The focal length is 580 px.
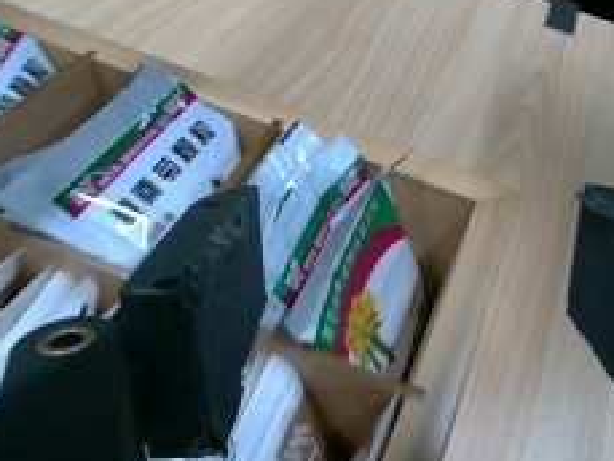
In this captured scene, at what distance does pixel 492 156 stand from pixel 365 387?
19.9 cm

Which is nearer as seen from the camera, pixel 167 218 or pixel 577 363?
pixel 167 218

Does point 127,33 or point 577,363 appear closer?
point 577,363

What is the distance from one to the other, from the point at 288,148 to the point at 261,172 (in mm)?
12

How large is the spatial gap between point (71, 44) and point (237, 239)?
14.8cm

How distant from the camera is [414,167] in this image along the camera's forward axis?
0.180 meters

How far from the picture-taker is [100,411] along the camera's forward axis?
64mm

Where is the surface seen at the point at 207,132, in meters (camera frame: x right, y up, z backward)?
(-0.030, 0.031, -0.189)

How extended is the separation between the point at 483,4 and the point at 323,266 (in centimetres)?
31.8

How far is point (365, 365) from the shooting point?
0.482 ft

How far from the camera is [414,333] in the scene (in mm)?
169

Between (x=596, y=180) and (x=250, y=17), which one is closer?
(x=596, y=180)

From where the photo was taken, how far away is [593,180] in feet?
0.956

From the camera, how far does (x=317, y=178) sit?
0.175 meters

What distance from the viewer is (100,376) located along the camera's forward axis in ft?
0.228

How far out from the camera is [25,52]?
8.15 inches

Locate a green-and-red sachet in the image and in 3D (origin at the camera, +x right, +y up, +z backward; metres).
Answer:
(349, 255), at (0.012, -0.007, -0.161)

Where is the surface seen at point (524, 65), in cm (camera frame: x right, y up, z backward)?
(13.7, 10.4, -35.5)
